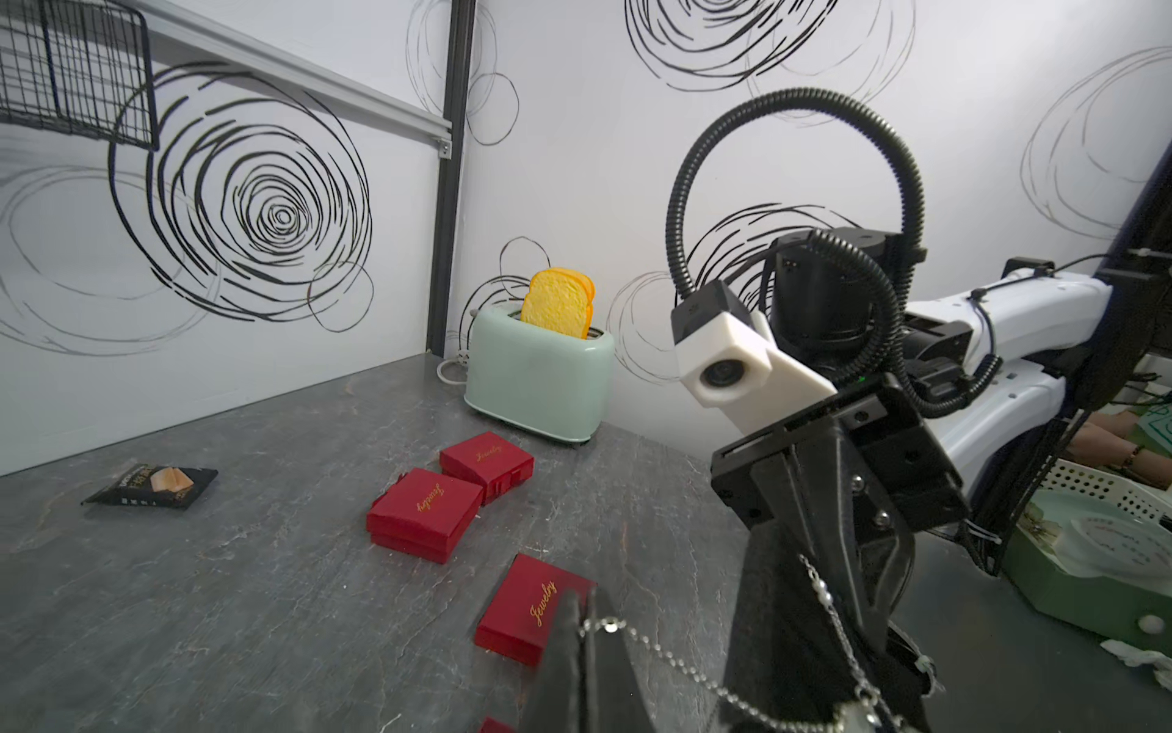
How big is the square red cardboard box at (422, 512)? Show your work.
Physical size ≈ 9.3 cm
Endpoints: (377, 499), (467, 526)
Apparent size = √((467 − 377)² + (526 − 499)²) = 94 px
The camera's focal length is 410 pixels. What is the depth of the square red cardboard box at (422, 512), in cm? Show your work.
Depth = focal length × physical size ÷ apparent size = 410 × 9.3 ÷ 94 = 40.6 cm
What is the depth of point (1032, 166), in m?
0.507
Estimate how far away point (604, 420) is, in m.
0.826
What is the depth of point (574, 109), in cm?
70.5
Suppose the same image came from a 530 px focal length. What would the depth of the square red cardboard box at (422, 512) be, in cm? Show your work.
Depth = focal length × physical size ÷ apparent size = 530 × 9.3 ÷ 94 = 52.4 cm
